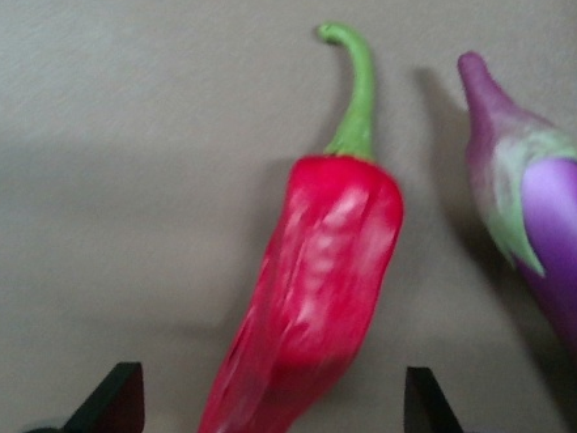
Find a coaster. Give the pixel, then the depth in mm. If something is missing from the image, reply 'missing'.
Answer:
missing
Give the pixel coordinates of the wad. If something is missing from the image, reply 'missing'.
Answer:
missing
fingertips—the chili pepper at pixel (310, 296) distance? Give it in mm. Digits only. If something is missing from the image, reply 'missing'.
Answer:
39
